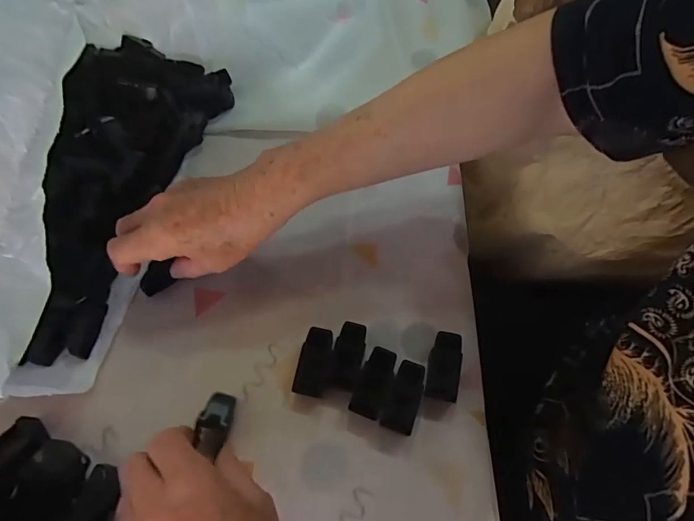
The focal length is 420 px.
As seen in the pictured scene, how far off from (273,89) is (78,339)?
0.30 m

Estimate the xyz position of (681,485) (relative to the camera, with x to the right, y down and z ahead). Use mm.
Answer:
(175, 118, 222)

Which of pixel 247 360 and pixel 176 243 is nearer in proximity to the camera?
pixel 176 243

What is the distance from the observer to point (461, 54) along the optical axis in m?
0.28

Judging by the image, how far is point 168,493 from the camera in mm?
231

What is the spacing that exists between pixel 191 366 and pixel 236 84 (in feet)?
0.96

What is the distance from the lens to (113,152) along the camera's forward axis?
0.38 metres

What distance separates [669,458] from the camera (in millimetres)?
235

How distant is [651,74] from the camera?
0.23 meters

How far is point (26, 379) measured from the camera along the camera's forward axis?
32.1 cm

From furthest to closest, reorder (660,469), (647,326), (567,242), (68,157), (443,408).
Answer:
(567,242) → (68,157) → (443,408) → (647,326) → (660,469)

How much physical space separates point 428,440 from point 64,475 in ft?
0.85

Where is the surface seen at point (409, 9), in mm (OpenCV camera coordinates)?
(68, -276, 467)

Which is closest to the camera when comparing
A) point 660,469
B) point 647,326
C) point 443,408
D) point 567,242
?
point 660,469

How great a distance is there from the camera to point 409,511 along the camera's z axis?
28.9 centimetres

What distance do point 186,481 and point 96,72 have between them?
406 mm

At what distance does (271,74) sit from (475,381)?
365 millimetres

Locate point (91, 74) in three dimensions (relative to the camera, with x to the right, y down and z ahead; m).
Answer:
(-0.257, -0.187, 0.427)

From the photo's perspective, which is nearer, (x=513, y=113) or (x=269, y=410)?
(x=513, y=113)

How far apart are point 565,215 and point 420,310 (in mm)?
184

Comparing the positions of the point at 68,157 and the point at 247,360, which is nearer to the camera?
the point at 247,360

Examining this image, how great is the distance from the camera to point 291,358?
337 mm

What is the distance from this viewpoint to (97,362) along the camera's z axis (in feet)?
1.11
